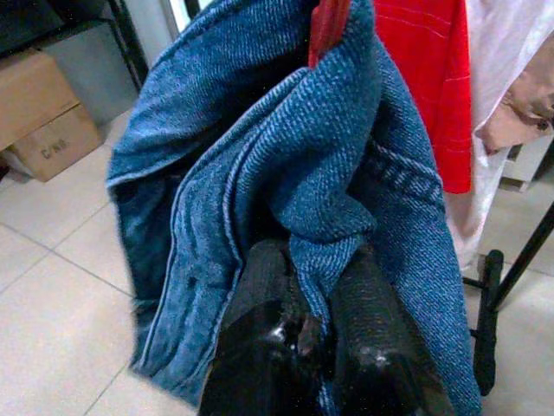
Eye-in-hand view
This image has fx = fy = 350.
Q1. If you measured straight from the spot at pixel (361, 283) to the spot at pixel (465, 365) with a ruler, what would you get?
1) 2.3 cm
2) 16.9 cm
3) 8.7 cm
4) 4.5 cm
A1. 4

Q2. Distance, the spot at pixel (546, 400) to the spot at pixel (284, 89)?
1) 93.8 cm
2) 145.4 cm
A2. 1

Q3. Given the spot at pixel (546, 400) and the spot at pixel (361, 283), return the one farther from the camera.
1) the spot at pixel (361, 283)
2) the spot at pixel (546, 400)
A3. 2

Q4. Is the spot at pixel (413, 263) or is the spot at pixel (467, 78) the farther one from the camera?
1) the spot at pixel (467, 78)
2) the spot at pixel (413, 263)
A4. 1

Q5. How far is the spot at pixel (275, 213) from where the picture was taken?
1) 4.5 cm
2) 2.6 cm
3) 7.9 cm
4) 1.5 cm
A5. 3

